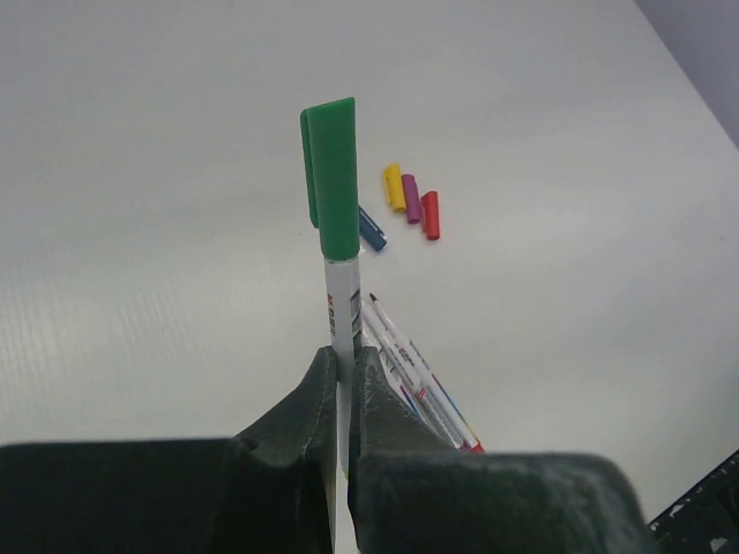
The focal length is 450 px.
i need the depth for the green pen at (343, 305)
129 millimeters.
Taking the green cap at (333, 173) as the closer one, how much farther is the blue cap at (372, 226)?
234 millimeters.
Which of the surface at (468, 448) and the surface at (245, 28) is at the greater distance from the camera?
The surface at (245, 28).
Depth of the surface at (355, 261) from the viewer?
125 millimeters.
